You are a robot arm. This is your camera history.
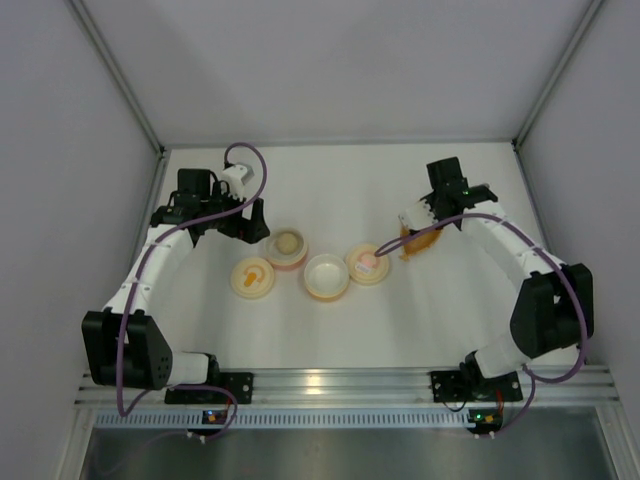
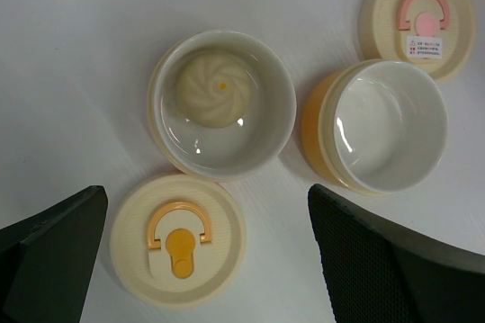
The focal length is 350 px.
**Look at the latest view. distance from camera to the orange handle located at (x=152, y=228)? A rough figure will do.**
29 centimeters

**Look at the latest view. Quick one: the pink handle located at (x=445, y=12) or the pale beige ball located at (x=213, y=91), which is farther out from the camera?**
the pink handle

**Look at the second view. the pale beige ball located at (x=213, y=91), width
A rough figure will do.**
6 centimeters

